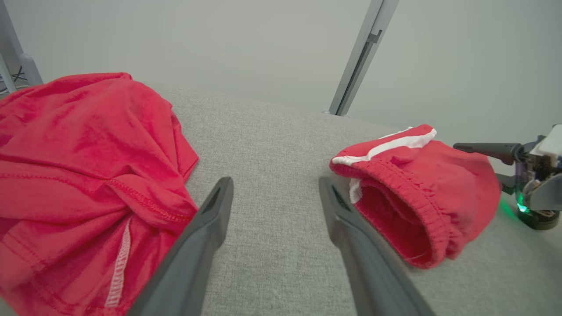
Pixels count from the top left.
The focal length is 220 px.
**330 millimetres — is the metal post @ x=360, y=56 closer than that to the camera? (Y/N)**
N.

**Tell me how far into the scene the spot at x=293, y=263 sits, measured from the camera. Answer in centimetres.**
Approx. 16 centimetres.

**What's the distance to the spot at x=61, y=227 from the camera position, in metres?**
Approx. 0.12 metres.

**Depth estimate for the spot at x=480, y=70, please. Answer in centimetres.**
Approx. 65 centimetres.

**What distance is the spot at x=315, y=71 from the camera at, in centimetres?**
Approx. 65 centimetres.

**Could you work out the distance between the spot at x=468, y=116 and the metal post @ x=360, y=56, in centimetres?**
Approx. 47 centimetres.

